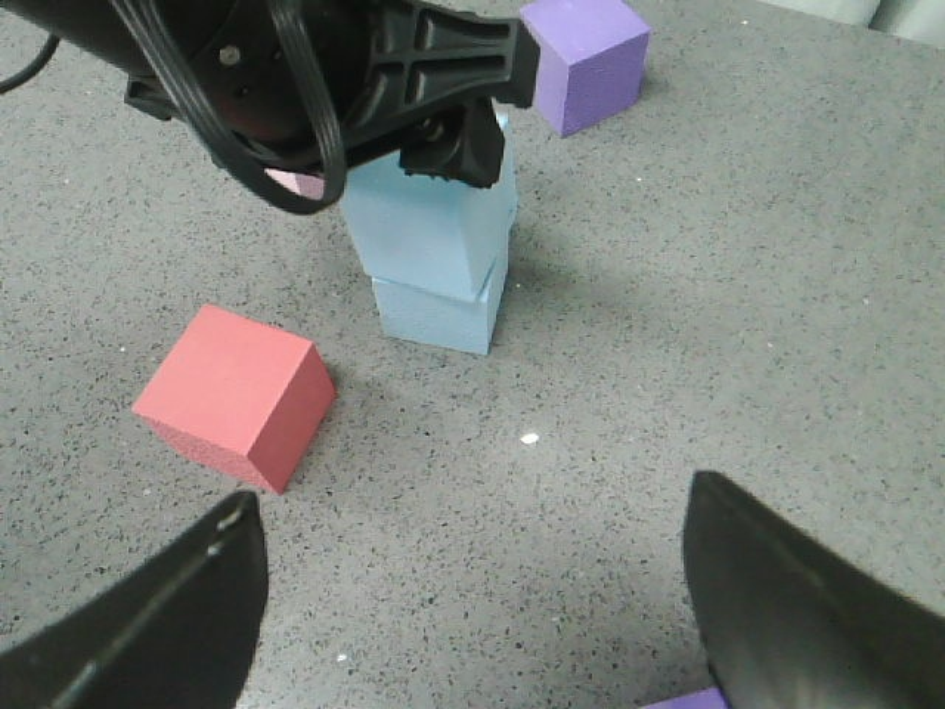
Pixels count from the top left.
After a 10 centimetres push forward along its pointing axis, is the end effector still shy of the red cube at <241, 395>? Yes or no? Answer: Yes.
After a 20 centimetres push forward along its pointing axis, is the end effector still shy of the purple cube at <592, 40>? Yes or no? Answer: Yes.
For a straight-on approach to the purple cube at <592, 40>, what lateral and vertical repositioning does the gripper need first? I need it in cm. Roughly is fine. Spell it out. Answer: Right: seven centimetres, then up: eight centimetres.
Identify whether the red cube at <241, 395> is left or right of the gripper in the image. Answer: Left.
